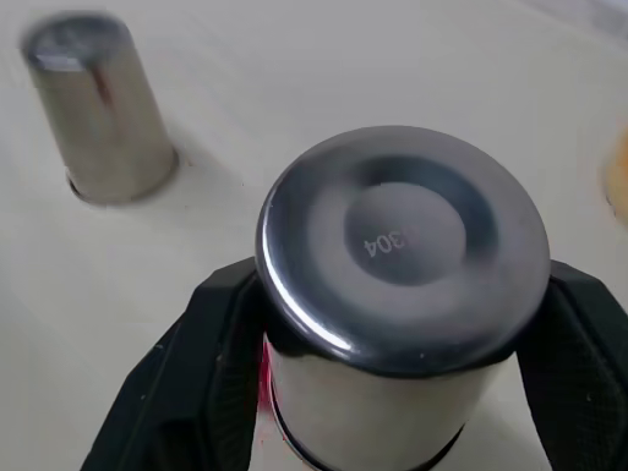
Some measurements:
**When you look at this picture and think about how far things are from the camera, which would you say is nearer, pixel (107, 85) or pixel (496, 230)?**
pixel (496, 230)

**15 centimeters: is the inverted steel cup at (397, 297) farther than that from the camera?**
No

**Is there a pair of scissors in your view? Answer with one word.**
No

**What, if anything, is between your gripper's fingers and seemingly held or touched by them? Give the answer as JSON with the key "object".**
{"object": "shiny metal cylinder"}

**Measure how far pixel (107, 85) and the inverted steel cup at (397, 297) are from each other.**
Estimated: 18.3 centimeters.

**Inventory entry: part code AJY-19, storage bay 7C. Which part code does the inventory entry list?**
Part code AJY-19

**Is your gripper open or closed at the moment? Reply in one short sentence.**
My gripper is open, with its fingers spread apart.

